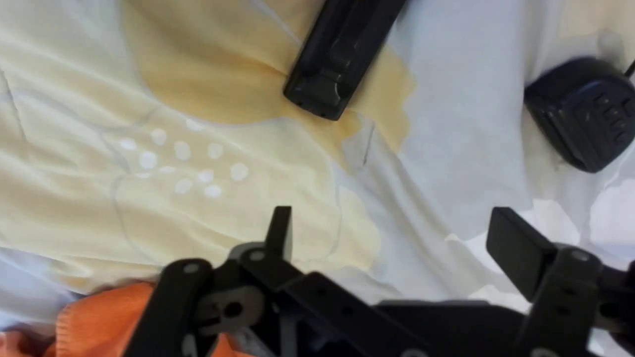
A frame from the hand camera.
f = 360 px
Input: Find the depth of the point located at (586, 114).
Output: 28.3 centimetres
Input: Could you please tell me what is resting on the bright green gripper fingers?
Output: The gripper fingers are actually black rather than bright green, and nothing appears to be resting on them.
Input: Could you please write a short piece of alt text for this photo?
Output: A robot gripper reaches over patterned fabric with dark objects and an orange cloth lying on it.
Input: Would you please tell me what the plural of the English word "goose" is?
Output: The plural of "goose" is "geese".
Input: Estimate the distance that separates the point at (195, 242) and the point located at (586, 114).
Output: 36.2 centimetres
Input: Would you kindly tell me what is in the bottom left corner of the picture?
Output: It is a piece of orange fabric, partly hidden behind the gripper.
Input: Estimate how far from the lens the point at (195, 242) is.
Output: 36.8 centimetres
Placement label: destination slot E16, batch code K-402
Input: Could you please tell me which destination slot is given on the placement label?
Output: The destination slot given is E16.
